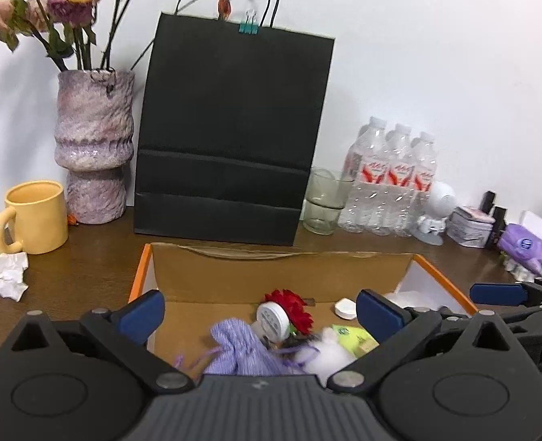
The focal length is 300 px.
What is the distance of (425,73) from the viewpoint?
0.521 metres

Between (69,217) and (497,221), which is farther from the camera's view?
(497,221)

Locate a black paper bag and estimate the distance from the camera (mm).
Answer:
(230, 137), 410 mm

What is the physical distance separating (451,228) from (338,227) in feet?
1.092

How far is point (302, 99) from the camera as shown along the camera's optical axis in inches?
15.75

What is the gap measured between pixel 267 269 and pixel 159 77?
0.291 meters

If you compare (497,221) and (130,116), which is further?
(497,221)

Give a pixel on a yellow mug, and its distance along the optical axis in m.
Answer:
(35, 218), 0.302 m

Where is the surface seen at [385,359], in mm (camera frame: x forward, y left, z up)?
(68, -30, -35)

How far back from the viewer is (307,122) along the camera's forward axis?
41.3 centimetres

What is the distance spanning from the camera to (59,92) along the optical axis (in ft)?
1.083

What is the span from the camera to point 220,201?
441 mm

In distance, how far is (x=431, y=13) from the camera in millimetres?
462

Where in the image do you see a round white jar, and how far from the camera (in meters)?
(273, 317), 0.273 meters

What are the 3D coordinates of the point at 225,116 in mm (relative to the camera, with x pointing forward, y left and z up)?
(398, 63, 145)

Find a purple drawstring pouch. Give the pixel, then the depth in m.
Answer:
(240, 349), 0.216 m

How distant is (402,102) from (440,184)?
0.648ft

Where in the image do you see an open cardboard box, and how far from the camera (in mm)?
[283, 271], 328 mm

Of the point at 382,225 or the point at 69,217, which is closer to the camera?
the point at 69,217

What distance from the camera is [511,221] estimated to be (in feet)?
2.468

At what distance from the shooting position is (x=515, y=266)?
0.522m

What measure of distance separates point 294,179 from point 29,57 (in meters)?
0.563
